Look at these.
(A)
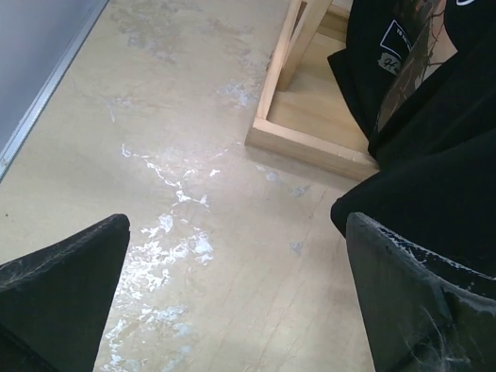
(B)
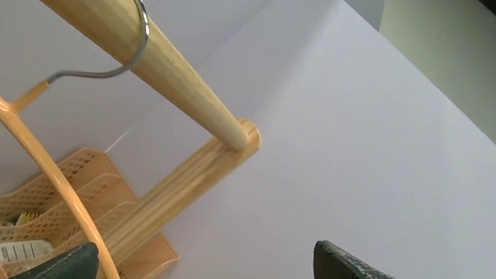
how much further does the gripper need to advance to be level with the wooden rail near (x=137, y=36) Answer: 3.3 inches.
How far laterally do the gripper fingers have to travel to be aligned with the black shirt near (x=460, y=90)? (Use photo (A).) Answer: 5.9 inches right.
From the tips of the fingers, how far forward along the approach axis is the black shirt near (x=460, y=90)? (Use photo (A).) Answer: 4.9 inches.
